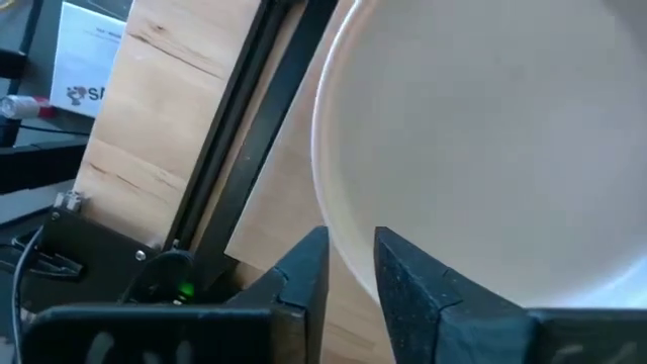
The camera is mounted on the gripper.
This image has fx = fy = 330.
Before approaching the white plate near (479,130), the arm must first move 2.7 inches right and 1.0 inches up.
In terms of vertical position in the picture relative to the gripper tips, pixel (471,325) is further down.
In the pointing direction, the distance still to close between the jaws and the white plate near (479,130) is 2.8 inches.
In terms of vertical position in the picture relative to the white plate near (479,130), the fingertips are further down.
